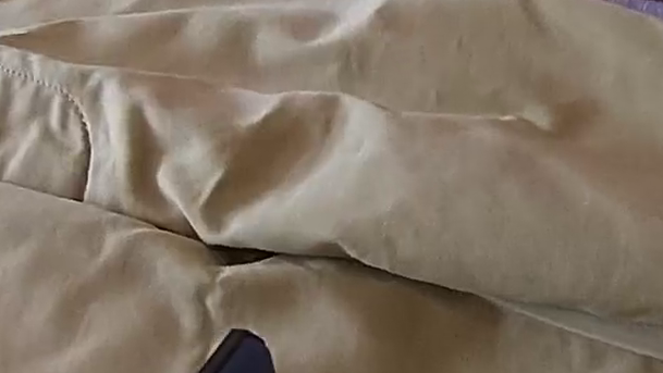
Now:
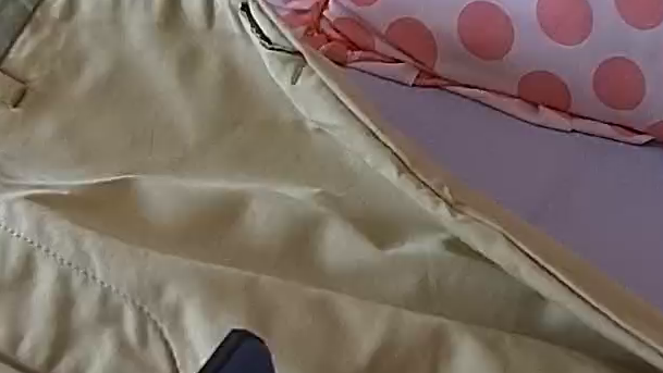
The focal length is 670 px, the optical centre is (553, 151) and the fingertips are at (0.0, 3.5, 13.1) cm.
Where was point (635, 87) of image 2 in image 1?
out of view
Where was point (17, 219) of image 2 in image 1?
out of view
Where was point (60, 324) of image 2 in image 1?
out of view
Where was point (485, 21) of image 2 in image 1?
out of view
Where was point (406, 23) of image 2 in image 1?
out of view
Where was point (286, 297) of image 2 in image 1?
[210, 91]
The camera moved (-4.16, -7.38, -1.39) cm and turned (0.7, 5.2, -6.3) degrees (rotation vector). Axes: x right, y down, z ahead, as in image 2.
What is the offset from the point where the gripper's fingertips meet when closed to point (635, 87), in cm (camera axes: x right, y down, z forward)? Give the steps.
Same point in image 1: out of view, so can't triangulate
Depth by eye: about 33.9 cm
Right of the camera = (x - centre x) * depth / focal length = (635 - 553) * 33.9 / 670 = 4.1 cm
Down from the camera = (y - centre y) * depth / focal length = (87 - 151) * 33.9 / 670 = -3.2 cm
Offset = (right, down, depth) - fingertips = (4.1, -3.2, 33.9) - (0.0, 3.5, 13.1) = (4.1, -6.7, 20.8) cm
Would closing now pinch that exact spot? no
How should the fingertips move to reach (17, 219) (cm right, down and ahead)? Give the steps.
Same point in image 1: out of view, so can't triangulate
Depth by eye: about 15.7 cm
Right of the camera: about -16.6 cm
Down from the camera: about 2.1 cm
Offset = (right, down, depth) - fingertips = (-16.6, 2.1, 15.7) - (0.0, 3.5, 13.1) = (-16.6, -1.4, 2.6) cm
Would closing now pinch that exact spot? no
